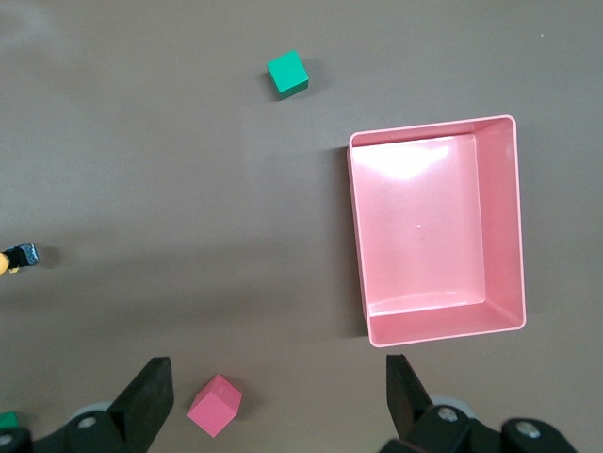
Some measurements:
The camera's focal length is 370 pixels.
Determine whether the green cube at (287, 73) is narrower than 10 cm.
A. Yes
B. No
A.
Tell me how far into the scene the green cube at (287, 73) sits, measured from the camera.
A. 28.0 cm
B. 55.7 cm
B.
